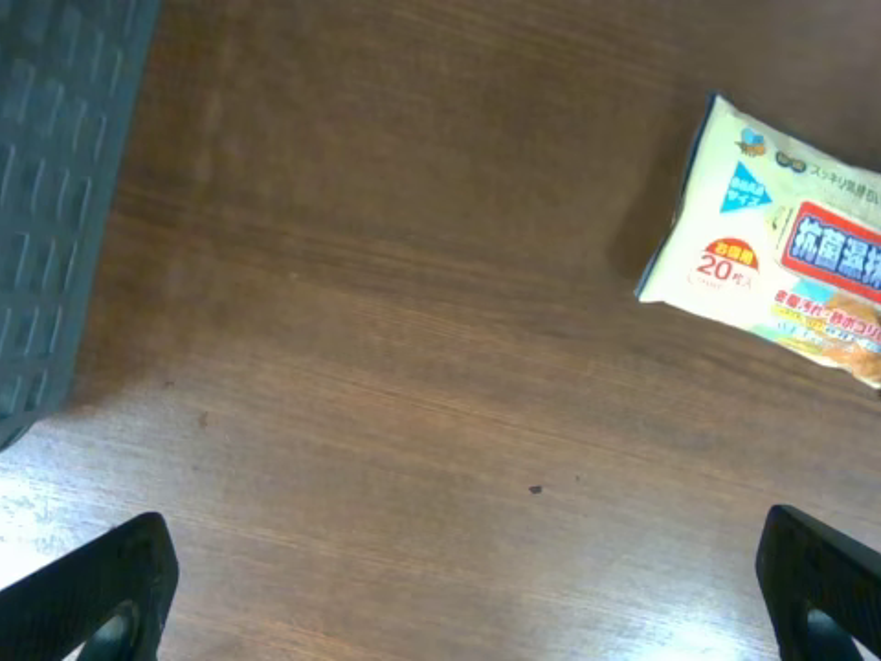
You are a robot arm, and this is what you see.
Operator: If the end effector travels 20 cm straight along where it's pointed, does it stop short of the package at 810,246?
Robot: Yep.
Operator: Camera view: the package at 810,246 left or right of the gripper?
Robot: right
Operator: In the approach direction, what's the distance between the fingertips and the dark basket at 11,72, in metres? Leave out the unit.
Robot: 0.197
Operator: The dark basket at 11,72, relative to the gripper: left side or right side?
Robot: left
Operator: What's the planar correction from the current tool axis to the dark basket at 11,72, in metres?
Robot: 0.191 to the left / 0.061 up
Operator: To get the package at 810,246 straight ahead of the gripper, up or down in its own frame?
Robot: down
